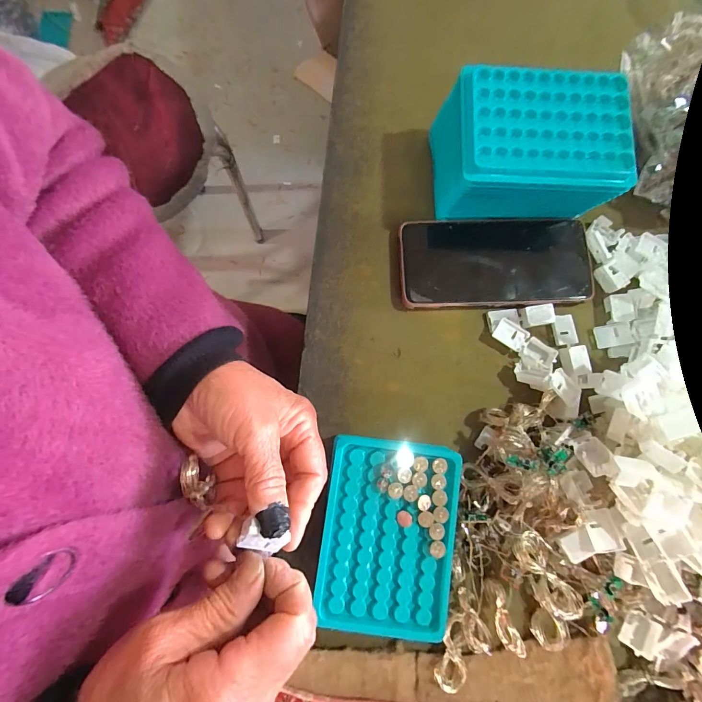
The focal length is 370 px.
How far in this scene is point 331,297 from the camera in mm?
328

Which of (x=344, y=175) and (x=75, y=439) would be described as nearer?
(x=75, y=439)

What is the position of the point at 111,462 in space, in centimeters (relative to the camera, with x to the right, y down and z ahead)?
(-13.0, 6.0, 20.3)

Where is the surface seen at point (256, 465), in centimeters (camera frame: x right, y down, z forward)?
(-5.5, 6.7, 22.0)

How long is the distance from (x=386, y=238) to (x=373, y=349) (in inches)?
4.01

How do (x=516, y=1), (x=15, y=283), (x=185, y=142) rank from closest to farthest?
(x=15, y=283), (x=516, y=1), (x=185, y=142)

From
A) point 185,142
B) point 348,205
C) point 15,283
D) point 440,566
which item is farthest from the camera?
point 185,142

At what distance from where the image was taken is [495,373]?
1.057ft

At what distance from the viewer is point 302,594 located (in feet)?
0.663

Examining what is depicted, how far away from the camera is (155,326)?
0.768 feet

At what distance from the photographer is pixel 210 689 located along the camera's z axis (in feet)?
0.531

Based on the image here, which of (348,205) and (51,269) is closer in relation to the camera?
(51,269)

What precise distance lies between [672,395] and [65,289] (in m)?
0.402

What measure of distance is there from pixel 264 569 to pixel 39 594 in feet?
0.349

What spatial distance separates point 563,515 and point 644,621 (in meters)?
0.105

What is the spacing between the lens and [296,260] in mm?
1054

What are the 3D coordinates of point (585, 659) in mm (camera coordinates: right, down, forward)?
(176, 231, 281)

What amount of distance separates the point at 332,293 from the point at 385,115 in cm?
18.2

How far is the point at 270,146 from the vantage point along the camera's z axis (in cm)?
111.0

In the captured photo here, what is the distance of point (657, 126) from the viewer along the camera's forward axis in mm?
321

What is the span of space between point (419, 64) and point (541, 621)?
1.664 ft

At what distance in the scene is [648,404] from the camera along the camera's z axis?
0.265m

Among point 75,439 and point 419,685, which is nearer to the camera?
point 75,439
